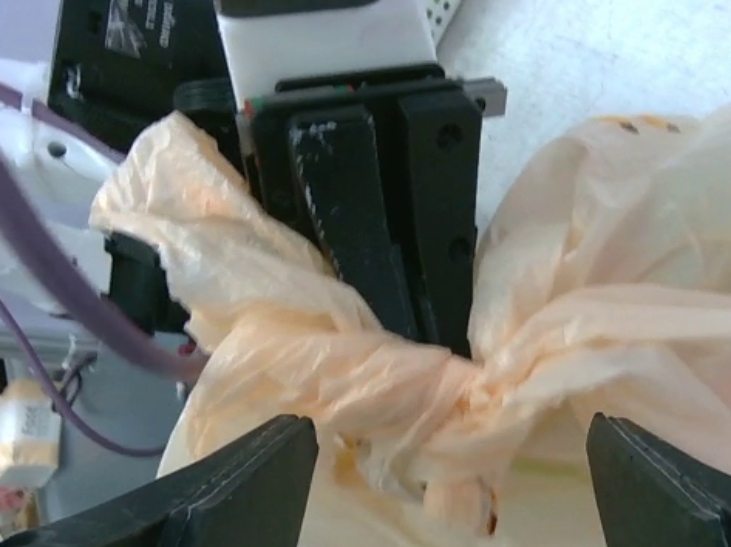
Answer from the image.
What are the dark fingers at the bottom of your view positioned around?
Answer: They are on either side of a knotted, thin, peach-coloured plastic bag.
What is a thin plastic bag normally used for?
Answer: It is normally used for holding and carrying things.
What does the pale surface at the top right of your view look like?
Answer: It is a white, slightly speckled flat surface.
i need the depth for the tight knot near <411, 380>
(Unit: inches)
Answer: Its depth is about 6.3 inches.
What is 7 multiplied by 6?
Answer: 7 multiplied by 6 is 42.
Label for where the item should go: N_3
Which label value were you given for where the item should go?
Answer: The label value is N_3.
